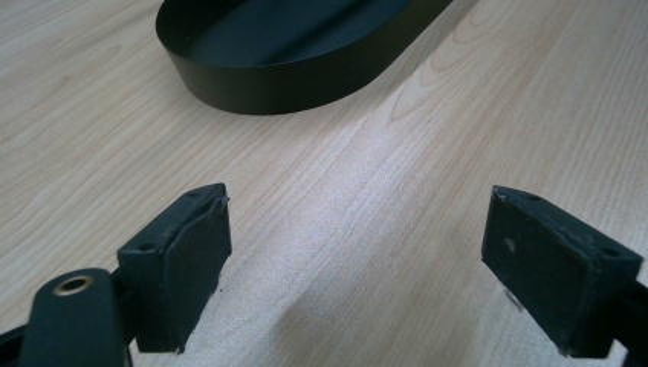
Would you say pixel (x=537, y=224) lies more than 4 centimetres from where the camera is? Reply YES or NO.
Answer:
YES.
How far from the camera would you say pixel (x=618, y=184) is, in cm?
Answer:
13.3 centimetres.
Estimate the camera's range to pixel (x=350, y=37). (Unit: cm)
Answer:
21.6 centimetres.
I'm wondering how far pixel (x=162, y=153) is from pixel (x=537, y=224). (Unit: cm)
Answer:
17.2 centimetres.
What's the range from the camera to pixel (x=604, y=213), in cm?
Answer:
12.7 centimetres.
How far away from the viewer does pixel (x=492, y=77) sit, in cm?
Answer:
17.8 centimetres.
